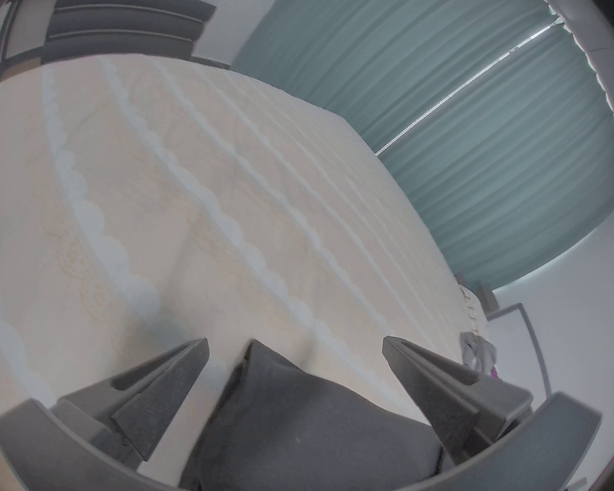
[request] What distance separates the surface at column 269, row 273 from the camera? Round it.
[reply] 15 centimetres
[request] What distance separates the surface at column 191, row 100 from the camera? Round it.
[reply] 18 centimetres
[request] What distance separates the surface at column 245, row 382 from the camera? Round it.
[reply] 9 centimetres
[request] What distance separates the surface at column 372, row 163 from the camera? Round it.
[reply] 81 centimetres
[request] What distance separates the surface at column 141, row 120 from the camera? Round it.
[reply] 12 centimetres
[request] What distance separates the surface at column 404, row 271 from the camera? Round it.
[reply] 38 centimetres
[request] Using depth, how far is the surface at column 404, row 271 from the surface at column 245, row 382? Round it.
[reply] 38 centimetres
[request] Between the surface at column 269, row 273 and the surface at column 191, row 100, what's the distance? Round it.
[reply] 24 centimetres
